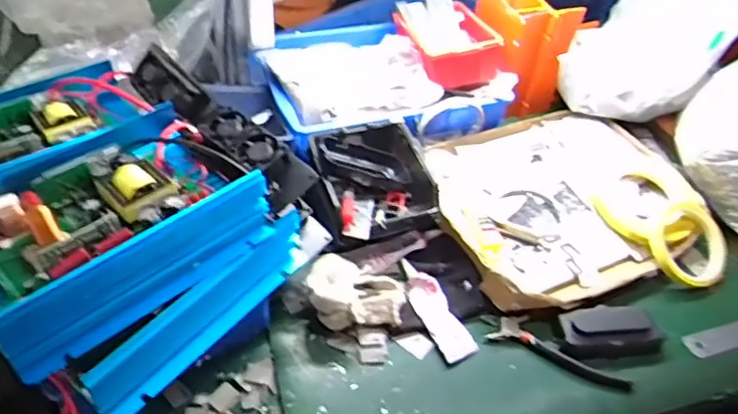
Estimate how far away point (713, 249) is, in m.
0.694
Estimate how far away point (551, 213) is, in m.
0.735
